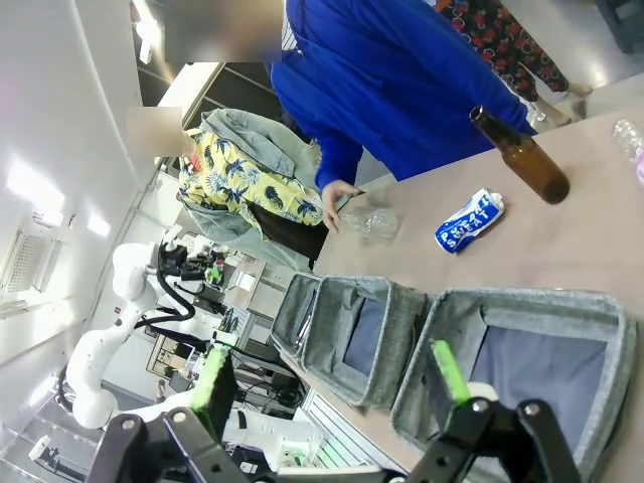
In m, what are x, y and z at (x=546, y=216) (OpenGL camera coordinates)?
(0.333, 0.048, -0.465)

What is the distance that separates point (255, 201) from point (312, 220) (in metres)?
0.229

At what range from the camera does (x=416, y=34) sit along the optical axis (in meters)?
0.598

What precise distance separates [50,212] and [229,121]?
2316 millimetres

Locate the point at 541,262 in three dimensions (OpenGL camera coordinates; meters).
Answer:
(0.309, -0.018, -0.446)

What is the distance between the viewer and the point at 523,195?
52.5 centimetres

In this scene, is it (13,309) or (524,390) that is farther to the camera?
(13,309)

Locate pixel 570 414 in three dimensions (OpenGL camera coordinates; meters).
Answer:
(0.277, -0.184, -0.308)

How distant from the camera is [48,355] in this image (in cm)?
343.2

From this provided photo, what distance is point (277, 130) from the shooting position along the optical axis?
1299 mm

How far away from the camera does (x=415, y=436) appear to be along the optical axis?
1.492ft

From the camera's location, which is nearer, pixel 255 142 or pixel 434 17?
pixel 434 17

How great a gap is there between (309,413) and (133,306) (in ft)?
2.180

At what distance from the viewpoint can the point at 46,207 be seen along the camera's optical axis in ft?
7.895

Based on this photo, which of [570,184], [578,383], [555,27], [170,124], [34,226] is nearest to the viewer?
[578,383]

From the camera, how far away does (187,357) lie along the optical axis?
3.384 meters

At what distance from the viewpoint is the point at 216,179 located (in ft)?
4.313

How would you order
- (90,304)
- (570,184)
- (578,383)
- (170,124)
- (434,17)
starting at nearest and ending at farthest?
(578,383)
(570,184)
(434,17)
(170,124)
(90,304)

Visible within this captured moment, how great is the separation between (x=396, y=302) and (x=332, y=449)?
0.601 meters

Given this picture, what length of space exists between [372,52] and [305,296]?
763 mm

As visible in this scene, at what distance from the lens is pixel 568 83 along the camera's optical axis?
4.309 feet

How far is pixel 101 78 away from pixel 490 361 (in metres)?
3.580

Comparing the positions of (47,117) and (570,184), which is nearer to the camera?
(570,184)
